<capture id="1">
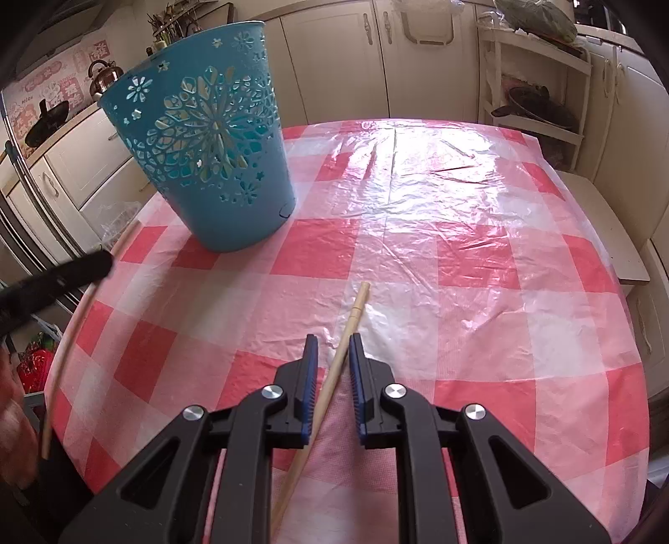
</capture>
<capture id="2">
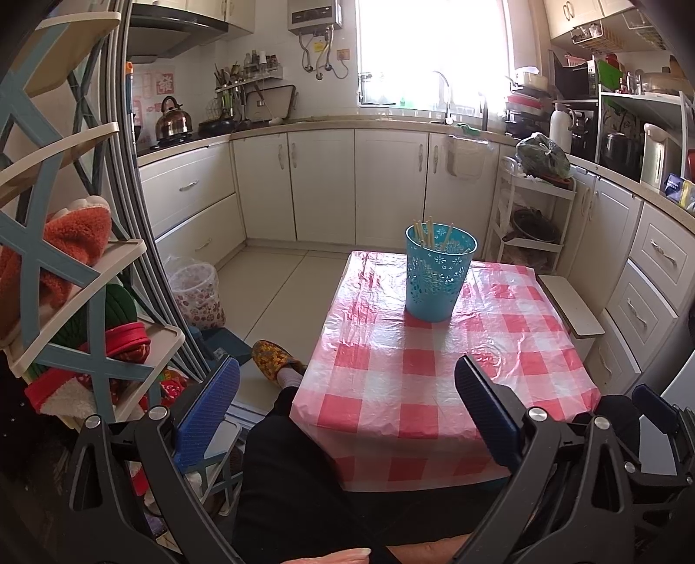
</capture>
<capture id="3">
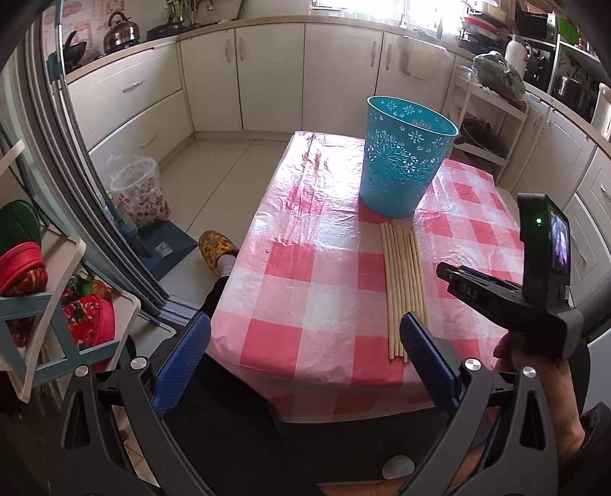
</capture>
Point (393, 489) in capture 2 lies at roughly 340 mm from the camera.
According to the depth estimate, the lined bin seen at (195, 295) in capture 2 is 938 mm from the camera.
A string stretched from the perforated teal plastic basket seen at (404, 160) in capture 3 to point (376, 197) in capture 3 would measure 82 mm.
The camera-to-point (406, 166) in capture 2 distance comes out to 1242 mm.
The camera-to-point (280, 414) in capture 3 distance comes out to 255 mm.
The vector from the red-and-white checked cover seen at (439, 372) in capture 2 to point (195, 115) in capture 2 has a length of 2254 mm.
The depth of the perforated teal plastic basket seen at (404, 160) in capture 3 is 260 mm.
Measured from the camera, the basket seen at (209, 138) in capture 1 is 121 mm away.
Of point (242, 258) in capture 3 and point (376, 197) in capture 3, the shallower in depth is point (242, 258) in capture 3.
